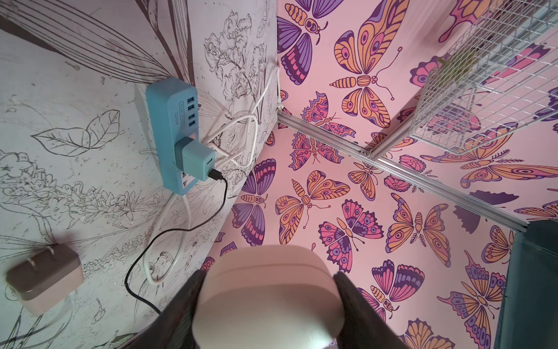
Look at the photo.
camera depth of the teal charger @ (196, 157) = 24.2 centimetres
the blue power strip @ (171, 121) camera range = 22.6 centimetres
depth excess of point (241, 226) over point (343, 312) = 66.5 centimetres
the beige adapter @ (45, 278) observed depth = 17.3 centimetres
point (454, 25) depth from viewpoint = 34.2 centimetres
lens-to-point (382, 23) distance = 38.8 centimetres
point (119, 326) camera range = 35.9 centimetres
sensor-to-point (144, 228) distance = 30.8 centimetres
